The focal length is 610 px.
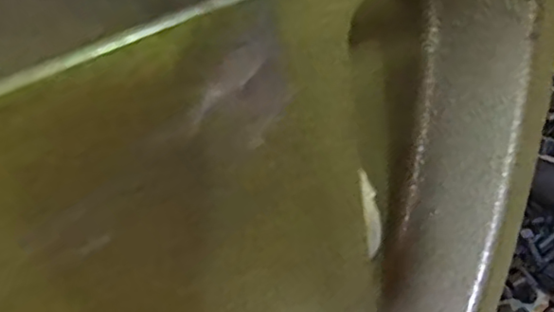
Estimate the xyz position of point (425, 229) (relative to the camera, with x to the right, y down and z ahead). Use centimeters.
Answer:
(3.9, 1.9, 15.6)

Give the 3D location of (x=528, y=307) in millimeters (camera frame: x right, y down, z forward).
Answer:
(200, 120, 456)

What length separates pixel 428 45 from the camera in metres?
0.148

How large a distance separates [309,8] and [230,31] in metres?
0.017

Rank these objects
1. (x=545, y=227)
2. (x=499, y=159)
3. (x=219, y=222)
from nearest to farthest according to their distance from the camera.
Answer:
(x=219, y=222) → (x=499, y=159) → (x=545, y=227)

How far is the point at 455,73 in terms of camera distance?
0.476ft

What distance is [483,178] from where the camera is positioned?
0.145 m

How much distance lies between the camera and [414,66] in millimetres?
147

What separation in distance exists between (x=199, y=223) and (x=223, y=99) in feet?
0.049

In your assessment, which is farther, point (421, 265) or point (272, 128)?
point (421, 265)

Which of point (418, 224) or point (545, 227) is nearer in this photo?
point (418, 224)

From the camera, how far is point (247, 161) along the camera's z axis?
3.02 inches

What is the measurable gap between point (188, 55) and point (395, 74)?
0.283ft

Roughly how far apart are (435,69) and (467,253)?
0.047 m

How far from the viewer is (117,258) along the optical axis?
67mm

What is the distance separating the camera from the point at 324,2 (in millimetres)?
84

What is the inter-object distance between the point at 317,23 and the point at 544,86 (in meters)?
0.077

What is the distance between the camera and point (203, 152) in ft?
0.234

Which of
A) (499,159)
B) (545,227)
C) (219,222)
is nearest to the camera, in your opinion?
(219,222)

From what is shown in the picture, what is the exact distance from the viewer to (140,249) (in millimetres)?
69

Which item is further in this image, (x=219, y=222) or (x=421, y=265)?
(x=421, y=265)

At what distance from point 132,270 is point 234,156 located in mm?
17

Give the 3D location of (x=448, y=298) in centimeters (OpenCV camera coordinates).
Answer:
(4.4, 3.7, 15.1)
